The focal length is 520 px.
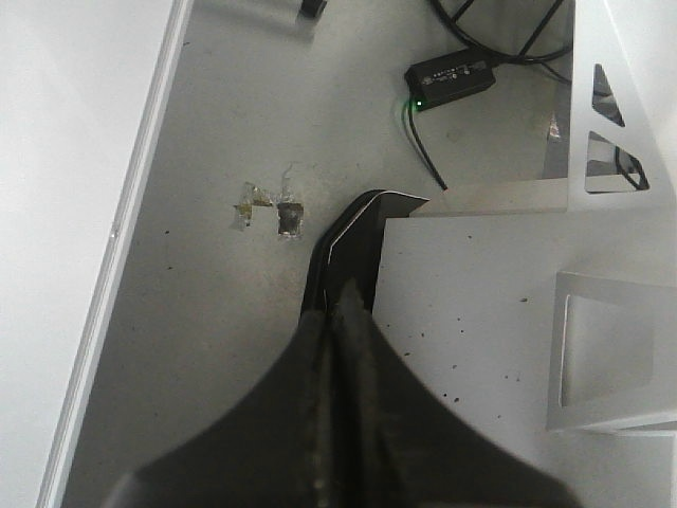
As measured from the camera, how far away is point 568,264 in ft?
1.722

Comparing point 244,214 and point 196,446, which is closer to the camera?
point 196,446

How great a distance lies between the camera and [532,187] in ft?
2.518

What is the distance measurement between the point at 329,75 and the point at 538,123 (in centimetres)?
52.9

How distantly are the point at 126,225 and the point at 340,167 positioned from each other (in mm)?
821

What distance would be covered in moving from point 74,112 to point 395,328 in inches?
23.49

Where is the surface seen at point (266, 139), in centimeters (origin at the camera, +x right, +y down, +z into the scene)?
(-15.6, -19.4, 110.5)

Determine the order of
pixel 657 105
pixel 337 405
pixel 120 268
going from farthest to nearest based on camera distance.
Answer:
pixel 657 105 → pixel 120 268 → pixel 337 405

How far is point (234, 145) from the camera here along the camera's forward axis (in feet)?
3.561

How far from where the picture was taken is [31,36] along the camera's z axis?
0.267 meters

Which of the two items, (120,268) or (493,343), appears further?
(493,343)

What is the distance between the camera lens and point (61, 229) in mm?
297

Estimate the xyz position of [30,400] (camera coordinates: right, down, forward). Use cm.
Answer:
(-17.0, 9.4, 28.8)

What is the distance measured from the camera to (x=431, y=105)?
1.195 meters

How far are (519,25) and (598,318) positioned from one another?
1.047 m

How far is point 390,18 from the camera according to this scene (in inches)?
48.27

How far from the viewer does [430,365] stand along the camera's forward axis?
2.247 feet

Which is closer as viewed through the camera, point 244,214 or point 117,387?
point 117,387

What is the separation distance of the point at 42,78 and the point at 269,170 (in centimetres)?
81.9

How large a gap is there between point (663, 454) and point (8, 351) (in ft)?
1.441

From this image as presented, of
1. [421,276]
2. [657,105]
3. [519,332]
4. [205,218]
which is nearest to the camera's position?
[657,105]

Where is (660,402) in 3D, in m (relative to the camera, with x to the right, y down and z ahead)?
(0.192, 0.103, 0.312)

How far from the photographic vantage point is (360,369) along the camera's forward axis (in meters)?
0.087
